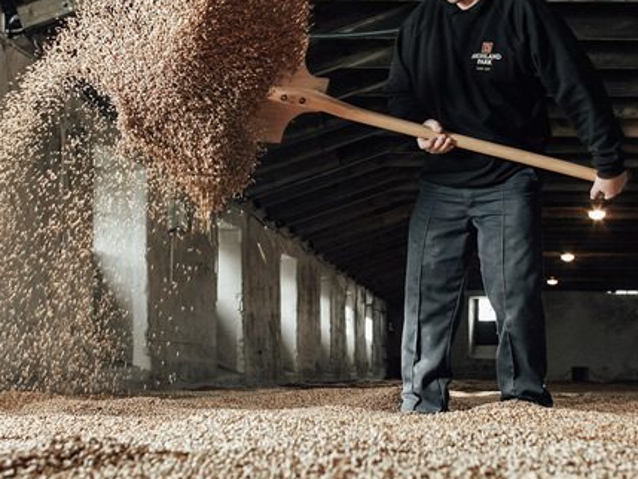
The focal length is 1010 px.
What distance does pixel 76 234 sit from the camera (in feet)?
16.8

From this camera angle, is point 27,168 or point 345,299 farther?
point 345,299

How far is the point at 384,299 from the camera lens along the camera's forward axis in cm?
1970

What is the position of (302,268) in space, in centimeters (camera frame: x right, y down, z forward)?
(-18, 32, 1128)

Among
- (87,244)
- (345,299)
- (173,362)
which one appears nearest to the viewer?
(87,244)

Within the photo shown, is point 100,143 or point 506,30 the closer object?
point 506,30

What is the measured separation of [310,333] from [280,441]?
10.1 metres

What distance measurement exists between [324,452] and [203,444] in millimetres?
284

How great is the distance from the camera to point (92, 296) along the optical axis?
5470mm

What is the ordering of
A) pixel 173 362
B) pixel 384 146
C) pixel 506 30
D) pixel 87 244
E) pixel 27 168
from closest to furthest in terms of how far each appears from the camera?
pixel 506 30, pixel 27 168, pixel 87 244, pixel 173 362, pixel 384 146

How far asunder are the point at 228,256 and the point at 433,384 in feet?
19.0

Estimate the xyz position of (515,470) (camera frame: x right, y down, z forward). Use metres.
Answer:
(0.24, 0.28, 1.22)

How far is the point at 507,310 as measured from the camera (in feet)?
9.14

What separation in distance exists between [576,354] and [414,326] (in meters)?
17.7

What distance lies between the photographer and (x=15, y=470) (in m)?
1.22

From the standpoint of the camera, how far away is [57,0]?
4.37 meters

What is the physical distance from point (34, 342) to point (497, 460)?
3.40 metres

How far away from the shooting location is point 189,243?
6829 mm

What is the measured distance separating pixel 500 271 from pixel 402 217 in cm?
783

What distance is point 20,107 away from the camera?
13.7ft

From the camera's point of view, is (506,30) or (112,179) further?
(112,179)

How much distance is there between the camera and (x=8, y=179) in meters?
4.10

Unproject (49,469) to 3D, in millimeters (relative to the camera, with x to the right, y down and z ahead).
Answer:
(-329, 281, 1255)
